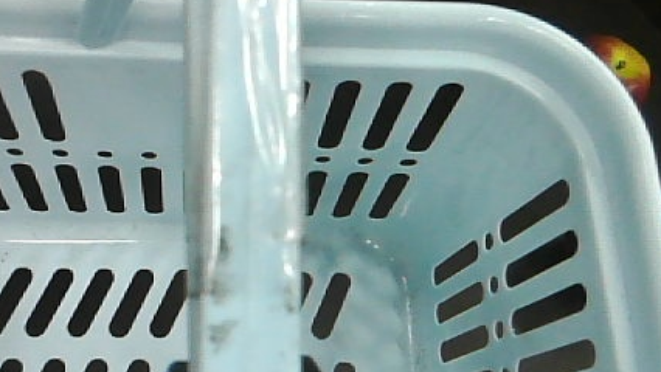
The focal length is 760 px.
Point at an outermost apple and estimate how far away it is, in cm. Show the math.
Pixel: (619, 56)
Opposite edges: (601, 34), (649, 90)
Span in pixels = √((649 − 601)² + (90 − 34)²) = 74 px
Actual span ≈ 5.8 cm
Depth = focal length × actual span ÷ span in pixels = 760 × 5.8 ÷ 74 = 59.6 cm
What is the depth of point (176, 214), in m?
0.34
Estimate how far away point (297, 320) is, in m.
0.09
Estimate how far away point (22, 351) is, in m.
0.33
